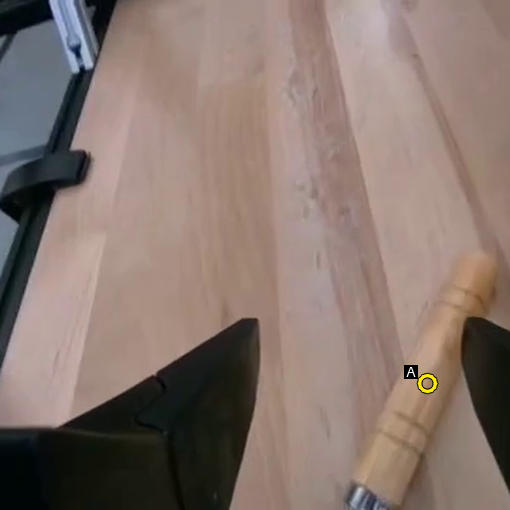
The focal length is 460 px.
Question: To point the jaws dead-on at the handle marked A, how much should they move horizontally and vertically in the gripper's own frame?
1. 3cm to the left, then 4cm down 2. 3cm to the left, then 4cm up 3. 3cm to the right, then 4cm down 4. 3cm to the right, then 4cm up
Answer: 3

